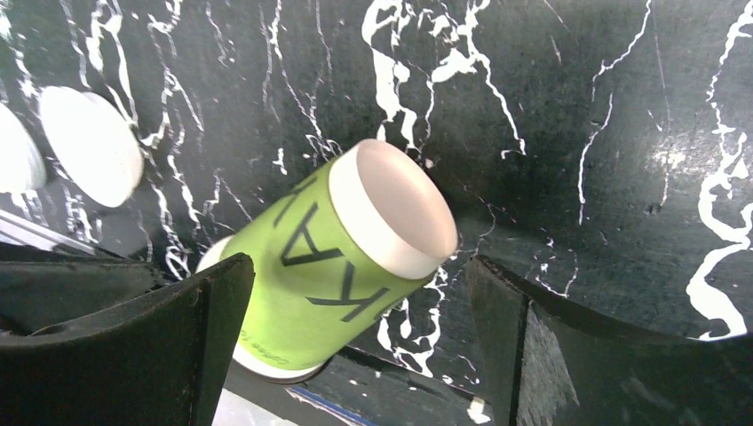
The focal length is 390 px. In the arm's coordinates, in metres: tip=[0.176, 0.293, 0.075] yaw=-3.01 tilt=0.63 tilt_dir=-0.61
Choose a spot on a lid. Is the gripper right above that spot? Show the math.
Lid: at (90, 135)
Spot straight below the gripper: (356, 262)
Error right in the picture ~ -0.256 m
Error up in the picture ~ 0.010 m
Picture right, in the arm's axes = (cos(yaw), sin(yaw)) = (cos(-3.01), sin(-3.01)) = (-0.991, -0.131)
Picture up, in the arm's axes = (-sin(yaw), cos(yaw)) = (0.131, -0.991)
Move = error right * picture right + error up * picture up = -0.256 * (-0.991, -0.131) + 0.010 * (0.131, -0.991) = (0.255, 0.024) m
Target = tip + move = (0.176, 0.293) + (0.255, 0.024) = (0.431, 0.317) m
Distance to move = sqrt(0.255**2 + 0.024**2) = 0.256 m
Lined up (within 0.02 m)? 0.256 >= 0.02, so no
